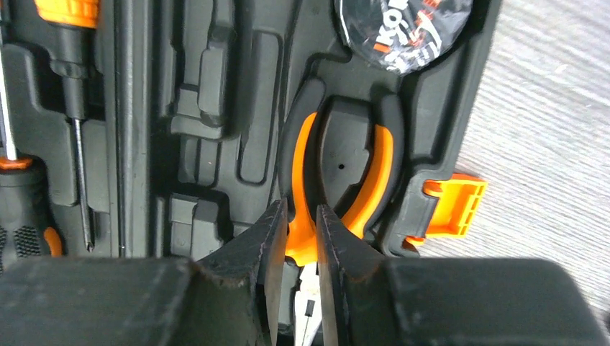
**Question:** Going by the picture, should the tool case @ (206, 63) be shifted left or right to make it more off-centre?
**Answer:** left

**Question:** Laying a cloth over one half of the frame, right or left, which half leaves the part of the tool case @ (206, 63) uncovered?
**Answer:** right

